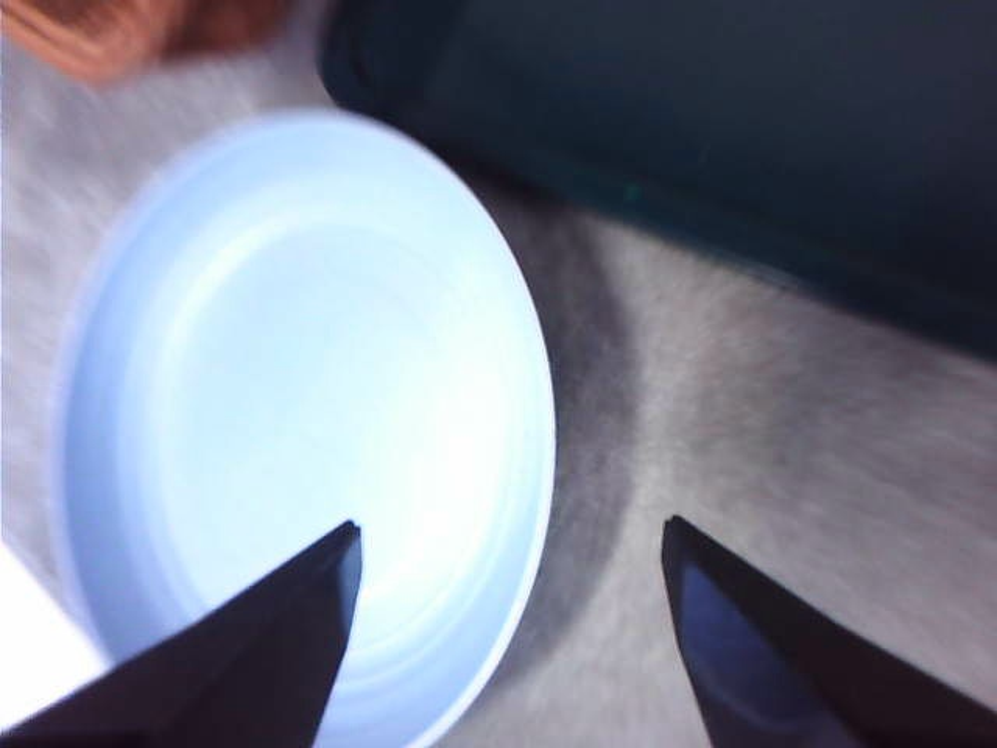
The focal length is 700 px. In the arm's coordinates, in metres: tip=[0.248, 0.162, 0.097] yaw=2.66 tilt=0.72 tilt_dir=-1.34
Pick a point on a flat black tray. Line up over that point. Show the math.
Flat black tray: pixel (703, 141)
Where the gripper would land: (642, 523)
Error right in the picture ≈ 0.020 m
Error up in the picture ≈ 0.096 m
Picture right, in the arm's axes = (cos(yaw), sin(yaw)) = (cos(2.66), sin(2.66)) = (-0.886, 0.463)
Picture up, in the arm's axes = (-sin(yaw), cos(yaw)) = (-0.463, -0.886)
Move = error right · picture right + error up · picture up = 0.020 · (-0.886, 0.463) + 0.096 · (-0.463, -0.886) = (-0.062, -0.076) m
Goal = tip + move = (0.248, 0.162) + (-0.062, -0.076) = (0.186, 0.086) m
Distance to move = √((-0.062)² + (-0.076)²) = 0.098 m
Lined up before moving (within 0.02 m)? 0.098 ≥ 0.02, so no
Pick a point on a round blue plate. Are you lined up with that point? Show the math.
Round blue plate: pixel (204, 312)
Where the gripper would land: (642, 523)
Error right in the picture ≈ -0.163 m
Error up in the picture ≈ 0.070 m
Picture right, in the arm's axes = (cos(yaw), sin(yaw)) = (cos(2.66), sin(2.66)) = (-0.886, 0.463)
Picture up, in the arm's axes = (-sin(yaw), cos(yaw)) = (-0.463, -0.886)
Move = error right · picture right + error up · picture up = -0.163 · (-0.886, 0.463) + 0.070 · (-0.463, -0.886) = (0.112, -0.137) m
Goal = tip + move = (0.248, 0.162) + (0.112, -0.137) = (0.360, 0.025) m
Distance to move = √(0.112² + (-0.137)²) = 0.177 m
Lined up (within 0.02 m)? 0.177 ≥ 0.02, so no
